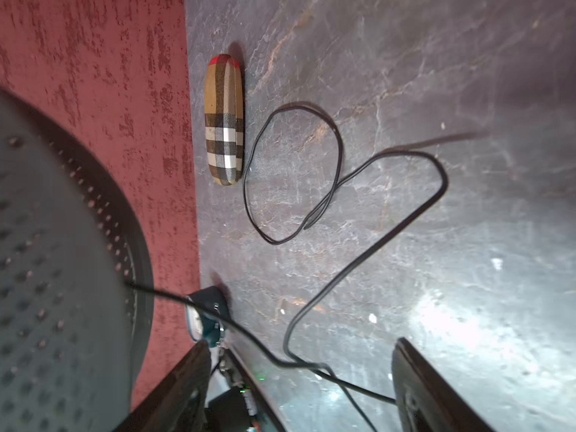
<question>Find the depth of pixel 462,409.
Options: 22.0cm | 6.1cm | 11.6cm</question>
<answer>6.1cm</answer>
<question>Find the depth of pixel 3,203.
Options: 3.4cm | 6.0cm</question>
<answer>6.0cm</answer>
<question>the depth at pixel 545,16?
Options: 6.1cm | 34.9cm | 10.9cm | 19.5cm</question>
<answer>10.9cm</answer>
